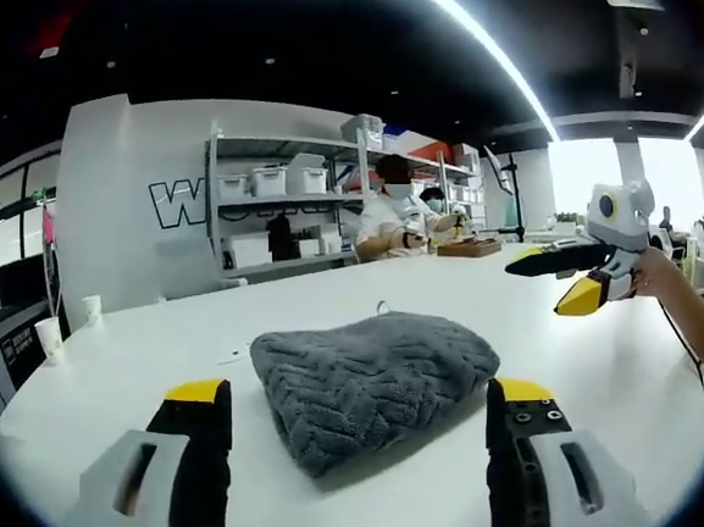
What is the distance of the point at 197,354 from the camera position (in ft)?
1.122

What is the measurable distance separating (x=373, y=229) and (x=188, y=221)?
1.847 meters

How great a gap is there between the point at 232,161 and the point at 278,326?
7.963 feet

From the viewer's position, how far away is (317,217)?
2.985 meters

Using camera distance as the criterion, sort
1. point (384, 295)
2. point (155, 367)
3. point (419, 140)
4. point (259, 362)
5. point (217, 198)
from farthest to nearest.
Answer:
point (419, 140), point (217, 198), point (384, 295), point (155, 367), point (259, 362)

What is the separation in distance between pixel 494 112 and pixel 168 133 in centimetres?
452.2

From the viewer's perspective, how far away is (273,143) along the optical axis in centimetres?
213.9

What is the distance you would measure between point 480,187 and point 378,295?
4.710 m

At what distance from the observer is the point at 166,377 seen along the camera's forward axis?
0.859 feet

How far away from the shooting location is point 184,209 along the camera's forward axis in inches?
82.92

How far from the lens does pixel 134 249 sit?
1.792 m

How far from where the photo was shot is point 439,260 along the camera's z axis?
112.1cm

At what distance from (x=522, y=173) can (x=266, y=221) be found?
5.046m

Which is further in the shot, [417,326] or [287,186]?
[287,186]

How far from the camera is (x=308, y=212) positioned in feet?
9.567

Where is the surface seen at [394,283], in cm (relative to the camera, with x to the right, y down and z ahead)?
(12.5, 5.9, 75.2)

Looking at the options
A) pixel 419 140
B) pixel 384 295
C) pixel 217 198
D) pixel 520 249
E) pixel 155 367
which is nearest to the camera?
pixel 155 367

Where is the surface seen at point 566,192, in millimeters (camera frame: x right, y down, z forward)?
(4295, -1469, 3702)

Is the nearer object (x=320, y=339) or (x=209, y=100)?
(x=320, y=339)

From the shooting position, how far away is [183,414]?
6.4 cm

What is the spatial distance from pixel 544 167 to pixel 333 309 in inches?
223.73

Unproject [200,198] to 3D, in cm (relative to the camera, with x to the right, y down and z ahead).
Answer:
(-150.4, -65.5, 219.9)

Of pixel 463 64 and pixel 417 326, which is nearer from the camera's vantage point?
pixel 417 326
